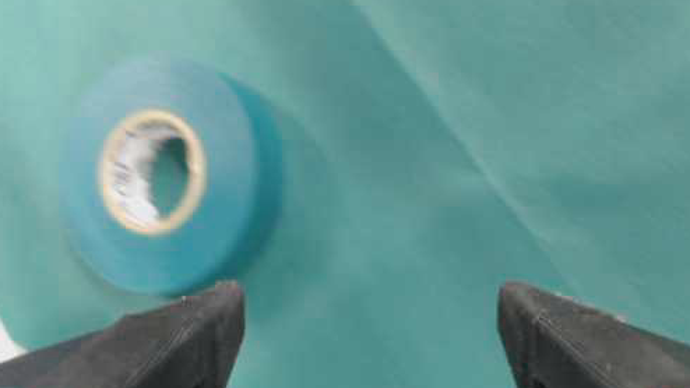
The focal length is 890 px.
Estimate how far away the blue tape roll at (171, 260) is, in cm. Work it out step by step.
True size ≈ 6.6 cm
Edge pixels: (151, 293), (169, 62)
Size in the image = √((169 - 151)² + (293 - 62)²) = 232 px
Distance = focal length × true size / size in the image = 890 × 6.6 / 232 = 25.3 cm
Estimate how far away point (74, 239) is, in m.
0.270
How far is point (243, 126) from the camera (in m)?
0.244
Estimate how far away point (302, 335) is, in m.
0.261
